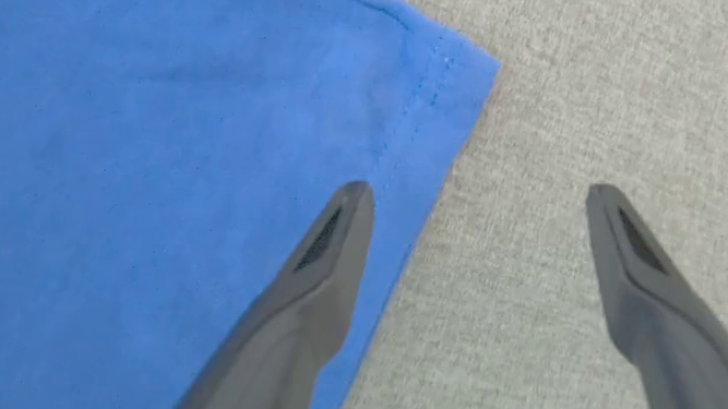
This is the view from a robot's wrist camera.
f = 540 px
What distance is the surface at (591,63) from the camera at? Measure in cm. Round it. Leave out the unit.
15
Distance from the surface at (570,257) to the surface at (47,353)? Measure in cm. Round it. Leave out the unit.
13
How far does the surface at (518,397) lie from the point of view of this shot? Measure in cm. Round it. Leave out the unit.
15
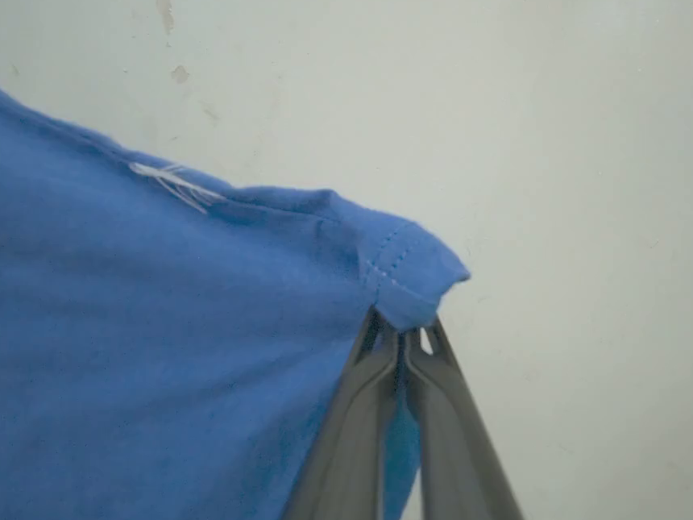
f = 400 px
What distance is the surface at (471,228) from the camera at? Measure in cm. Round it. Leave out the unit.
37
Distance from the surface at (575,499) to the surface at (689,497)? Measure in cm. Round it. Leave out the unit.
12
How far does the surface at (653,110) lie from the point of view of this shot? Measure in cm. Round it. Leave out the unit.
32
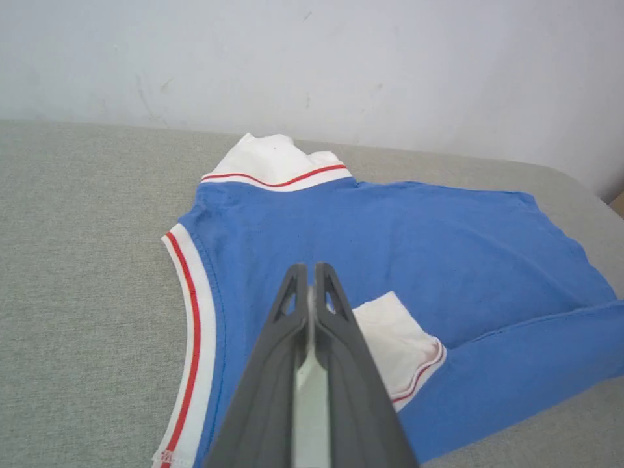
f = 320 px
What distance is the surface at (177,172) from the camera at? Measure in cm. Round it. Leave out the unit.
34
Distance from the surface at (215,375) to the surface at (177,172)? Measure in cm. Round it. Leave out the unit.
22
How far does the wall at (297,52) lie from the point of view of this shot? Measure in cm. Round it. Leave out the unit.
51
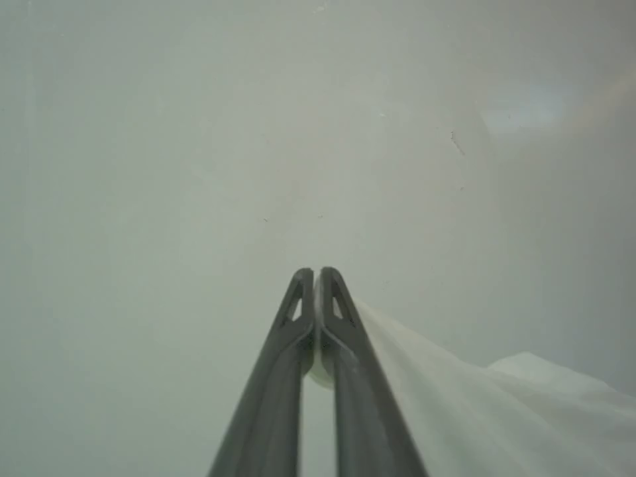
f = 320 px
What distance is the surface at (28,122) from the camera at? Measure in cm. Round it. Leave out the unit.
37
Distance from the surface at (395,147) to the surface at (154,365)? Measure in cm. Round it. Leave out the unit.
45
How far does the surface at (542,105) lie from the point of view of this shot? Measure in cm. Round it. Leave out the unit.
55
